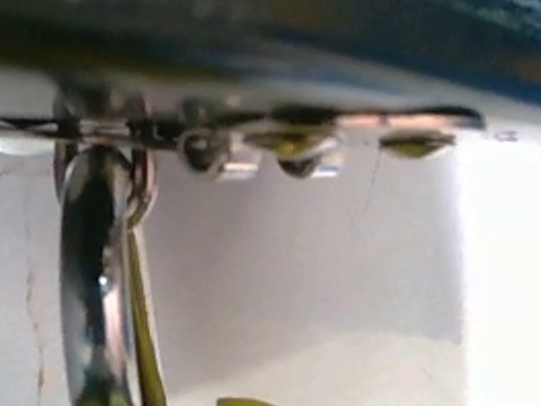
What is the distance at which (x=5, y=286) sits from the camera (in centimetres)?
12.5

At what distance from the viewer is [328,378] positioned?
21.6 centimetres

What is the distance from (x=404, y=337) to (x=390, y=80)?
0.685 ft

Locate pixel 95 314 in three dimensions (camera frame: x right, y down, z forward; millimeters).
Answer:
(-13, 8, 61)

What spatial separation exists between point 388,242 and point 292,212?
5.6 cm

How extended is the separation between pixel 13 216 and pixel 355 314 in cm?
12.5

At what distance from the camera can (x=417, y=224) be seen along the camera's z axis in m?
0.263

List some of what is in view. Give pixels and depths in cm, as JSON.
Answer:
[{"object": "padlock", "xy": [101, 337], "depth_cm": 6.1}]

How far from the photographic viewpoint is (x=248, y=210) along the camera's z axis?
18.1cm

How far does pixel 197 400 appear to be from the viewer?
0.553 ft

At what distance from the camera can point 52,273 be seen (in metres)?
0.133

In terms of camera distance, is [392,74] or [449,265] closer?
[392,74]

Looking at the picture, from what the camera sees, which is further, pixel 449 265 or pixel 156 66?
pixel 449 265

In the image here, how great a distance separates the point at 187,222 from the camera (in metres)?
0.163

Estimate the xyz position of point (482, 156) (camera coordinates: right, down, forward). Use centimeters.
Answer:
(7.8, -1.8, 31.4)

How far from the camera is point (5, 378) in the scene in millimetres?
125
